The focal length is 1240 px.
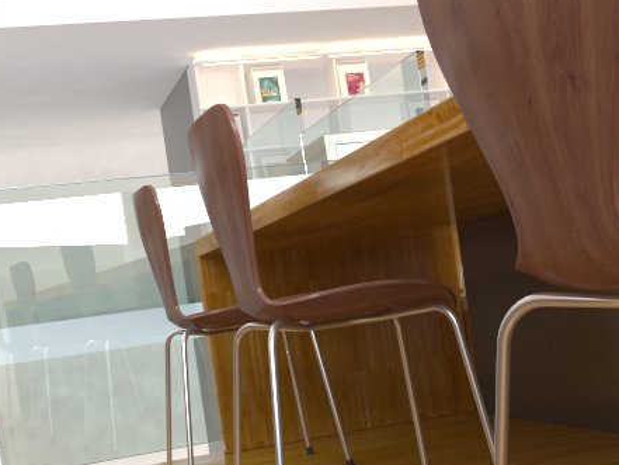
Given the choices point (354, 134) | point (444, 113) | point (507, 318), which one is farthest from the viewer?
point (354, 134)

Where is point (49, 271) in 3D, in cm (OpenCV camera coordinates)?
(-70, 11, 348)

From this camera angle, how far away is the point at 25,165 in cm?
1331

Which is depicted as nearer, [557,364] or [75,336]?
[557,364]

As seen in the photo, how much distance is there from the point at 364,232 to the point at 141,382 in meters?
0.75

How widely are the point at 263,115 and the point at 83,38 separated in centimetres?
434

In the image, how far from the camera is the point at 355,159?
1.91m

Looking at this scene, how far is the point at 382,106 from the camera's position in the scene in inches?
168

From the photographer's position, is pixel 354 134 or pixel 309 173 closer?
pixel 309 173

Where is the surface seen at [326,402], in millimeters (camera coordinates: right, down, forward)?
(48, 490, 3589)

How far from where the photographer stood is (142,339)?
3531 millimetres

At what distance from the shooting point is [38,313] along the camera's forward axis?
11.3 feet

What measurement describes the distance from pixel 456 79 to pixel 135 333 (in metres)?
2.58

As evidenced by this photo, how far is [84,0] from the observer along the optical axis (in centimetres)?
821

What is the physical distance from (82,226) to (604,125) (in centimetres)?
280

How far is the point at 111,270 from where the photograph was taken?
353cm

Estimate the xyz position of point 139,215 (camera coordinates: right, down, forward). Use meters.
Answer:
(-0.38, -0.04, 2.93)

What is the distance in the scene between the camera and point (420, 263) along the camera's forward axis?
3.69 m

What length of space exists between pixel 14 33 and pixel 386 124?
4617mm

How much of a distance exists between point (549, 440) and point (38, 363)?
1.44 metres

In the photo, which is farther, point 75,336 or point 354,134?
point 354,134

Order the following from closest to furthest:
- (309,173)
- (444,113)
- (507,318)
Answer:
(507,318)
(444,113)
(309,173)

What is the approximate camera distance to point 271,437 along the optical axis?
11.6 feet
